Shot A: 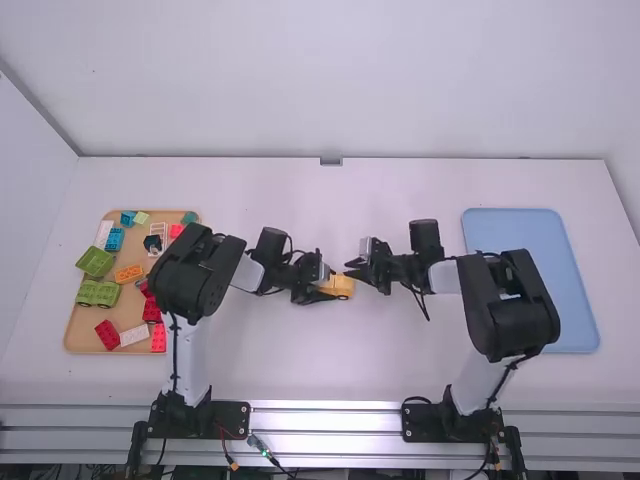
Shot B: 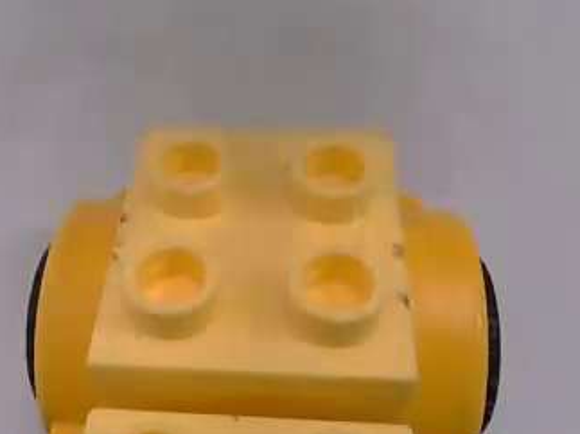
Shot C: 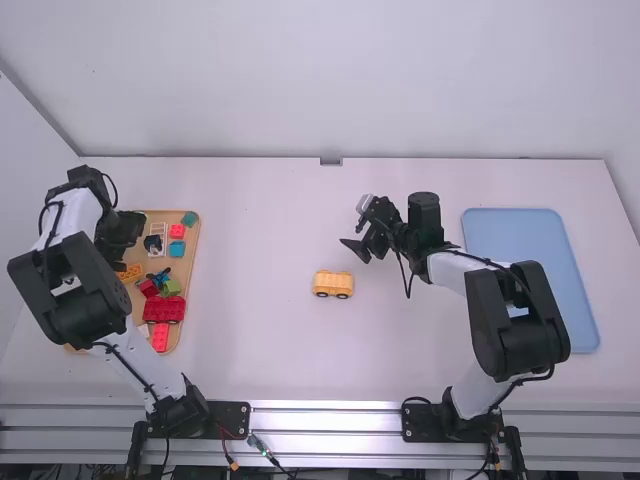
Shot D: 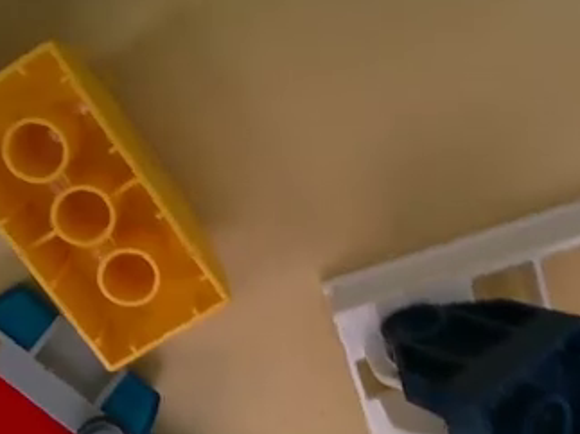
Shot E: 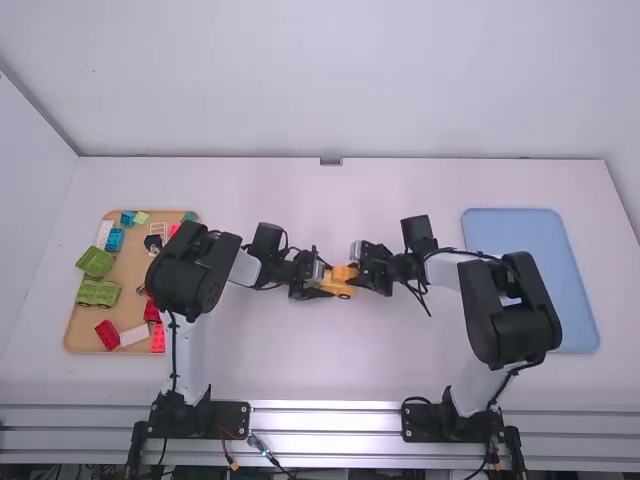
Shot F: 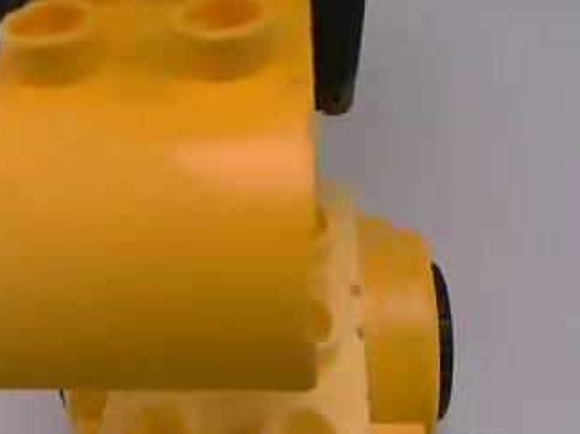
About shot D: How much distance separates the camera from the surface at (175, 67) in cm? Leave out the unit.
15.8
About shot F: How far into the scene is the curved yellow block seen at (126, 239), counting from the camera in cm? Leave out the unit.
5.5
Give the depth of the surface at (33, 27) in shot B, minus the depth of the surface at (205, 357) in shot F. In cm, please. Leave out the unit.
11.2
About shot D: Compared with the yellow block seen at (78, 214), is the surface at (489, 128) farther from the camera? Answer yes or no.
Yes.
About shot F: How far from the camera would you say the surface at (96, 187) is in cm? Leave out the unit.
5.5
